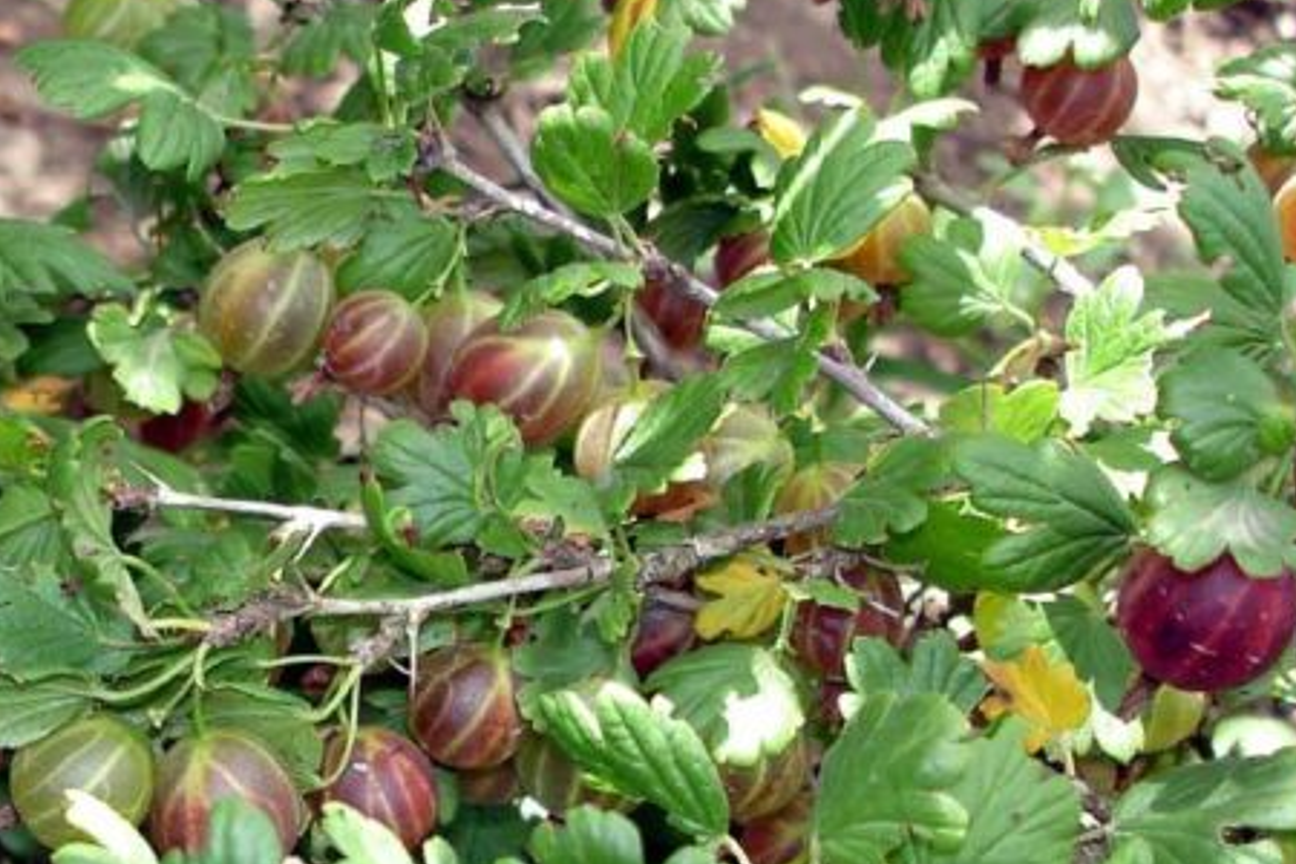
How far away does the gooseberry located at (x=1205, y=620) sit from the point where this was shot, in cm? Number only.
37.7

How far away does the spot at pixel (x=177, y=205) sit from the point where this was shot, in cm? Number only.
52.6

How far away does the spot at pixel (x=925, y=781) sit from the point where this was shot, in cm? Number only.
36.0

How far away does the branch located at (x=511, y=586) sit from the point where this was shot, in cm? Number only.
41.0

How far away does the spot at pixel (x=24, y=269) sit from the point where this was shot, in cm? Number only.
49.6

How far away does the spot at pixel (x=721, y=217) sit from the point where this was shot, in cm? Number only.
49.5

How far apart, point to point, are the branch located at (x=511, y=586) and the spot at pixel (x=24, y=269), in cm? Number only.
12.2

